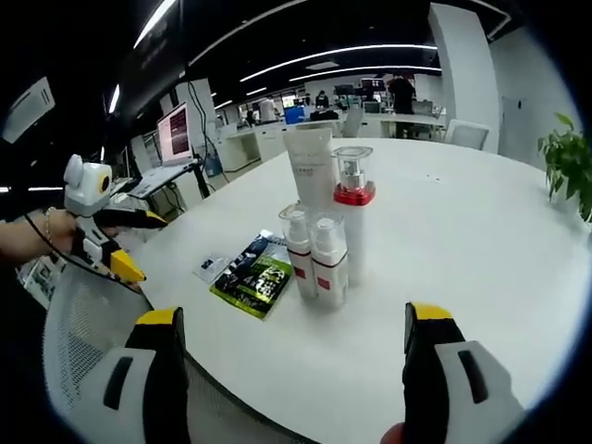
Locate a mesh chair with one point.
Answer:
[83, 342]

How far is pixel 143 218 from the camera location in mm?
266

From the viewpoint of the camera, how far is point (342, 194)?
185mm

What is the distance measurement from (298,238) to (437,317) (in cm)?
14.1

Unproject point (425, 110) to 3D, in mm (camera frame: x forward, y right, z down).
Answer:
(2672, 2531, -2156)

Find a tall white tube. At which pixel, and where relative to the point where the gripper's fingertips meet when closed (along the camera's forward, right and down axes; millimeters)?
[310,170], offset (84, 7, -113)

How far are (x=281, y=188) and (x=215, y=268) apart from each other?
12.95 inches

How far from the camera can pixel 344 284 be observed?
0.197 meters

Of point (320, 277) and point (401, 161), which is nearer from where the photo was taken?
point (320, 277)

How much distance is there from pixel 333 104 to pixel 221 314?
5.955 metres

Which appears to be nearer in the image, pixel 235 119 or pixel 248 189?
pixel 248 189

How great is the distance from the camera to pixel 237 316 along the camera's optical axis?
0.767 feet

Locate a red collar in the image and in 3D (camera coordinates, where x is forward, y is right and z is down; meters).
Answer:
[353, 195], at (0.178, 0.057, -0.025)

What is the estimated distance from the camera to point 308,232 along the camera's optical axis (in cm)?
17.9

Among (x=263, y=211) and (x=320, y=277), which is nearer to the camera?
(x=320, y=277)

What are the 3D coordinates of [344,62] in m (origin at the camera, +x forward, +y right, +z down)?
(4.026, 1.443, -4.538)

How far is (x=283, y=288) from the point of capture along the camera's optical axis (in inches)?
10.17

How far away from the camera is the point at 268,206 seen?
487mm

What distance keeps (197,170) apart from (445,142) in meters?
1.354

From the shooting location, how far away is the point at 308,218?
17.8cm
